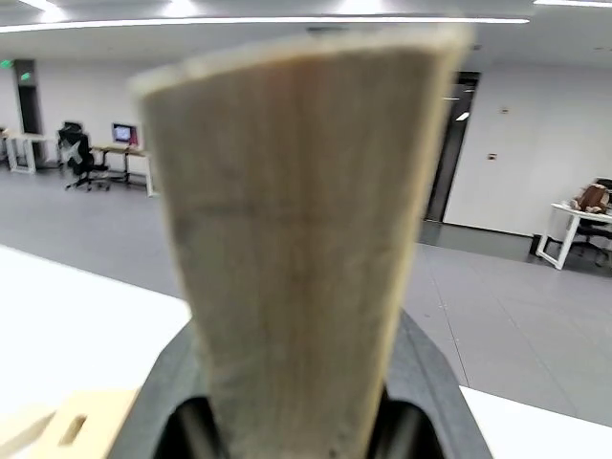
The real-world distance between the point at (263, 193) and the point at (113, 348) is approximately 46 cm.
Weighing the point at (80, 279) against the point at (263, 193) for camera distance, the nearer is the point at (263, 193).
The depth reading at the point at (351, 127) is 4 cm.
